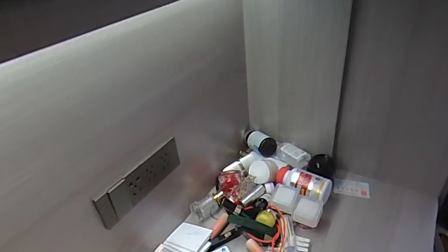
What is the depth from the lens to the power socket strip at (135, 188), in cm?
57.4
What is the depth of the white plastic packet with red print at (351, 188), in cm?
78.0
